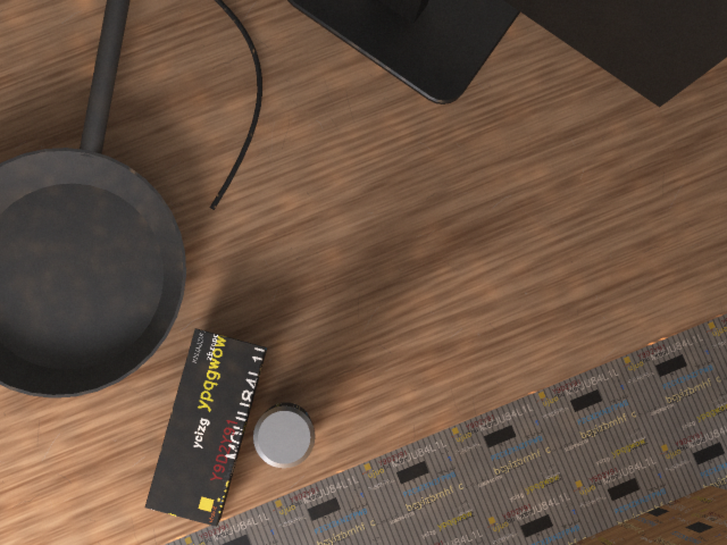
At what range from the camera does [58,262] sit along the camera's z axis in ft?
3.248

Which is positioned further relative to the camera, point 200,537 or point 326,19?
point 200,537

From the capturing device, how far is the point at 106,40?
95.5 cm

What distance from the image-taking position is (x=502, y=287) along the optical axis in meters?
1.021

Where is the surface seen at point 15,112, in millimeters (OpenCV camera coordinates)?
(-352, -161, 1007)

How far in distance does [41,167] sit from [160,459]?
30.8 cm

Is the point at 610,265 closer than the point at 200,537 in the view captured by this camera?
Yes

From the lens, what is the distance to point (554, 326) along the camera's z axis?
1020 millimetres

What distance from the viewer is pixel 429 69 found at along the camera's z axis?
40.52 inches

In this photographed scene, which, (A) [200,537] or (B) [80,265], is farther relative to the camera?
(A) [200,537]

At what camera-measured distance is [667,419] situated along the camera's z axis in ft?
5.733

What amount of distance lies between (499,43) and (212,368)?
446 mm

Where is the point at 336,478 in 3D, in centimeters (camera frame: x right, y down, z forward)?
(-4.5, 34.9, 170.0)

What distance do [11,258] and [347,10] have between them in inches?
16.55

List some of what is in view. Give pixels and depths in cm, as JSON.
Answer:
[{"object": "box", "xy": [206, 427], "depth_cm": 93.1}, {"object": "pan", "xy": [61, 259], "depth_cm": 99.1}, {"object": "can", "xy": [284, 435], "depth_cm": 85.9}]

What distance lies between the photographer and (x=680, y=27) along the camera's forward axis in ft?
2.572

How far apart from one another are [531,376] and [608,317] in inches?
3.92

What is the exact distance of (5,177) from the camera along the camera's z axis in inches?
38.06
